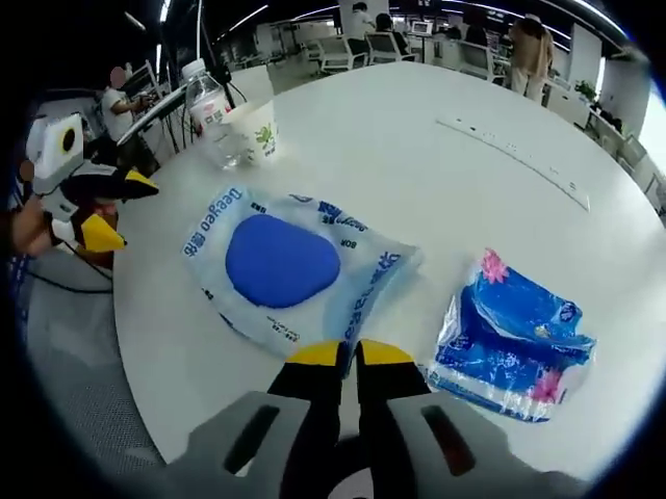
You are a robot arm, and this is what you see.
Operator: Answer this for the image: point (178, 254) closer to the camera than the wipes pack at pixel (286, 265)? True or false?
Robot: False
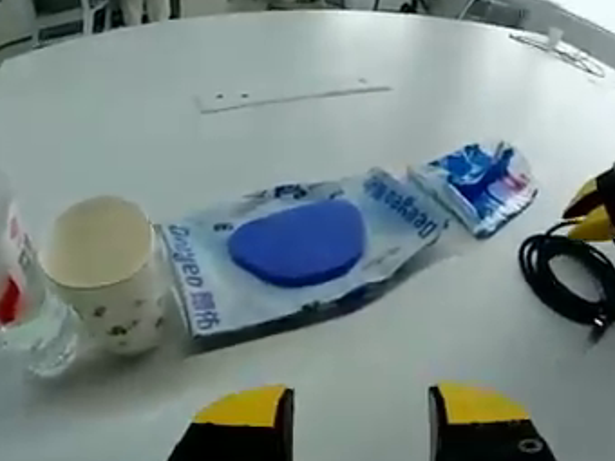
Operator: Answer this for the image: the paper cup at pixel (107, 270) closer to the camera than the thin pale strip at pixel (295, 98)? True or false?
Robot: True
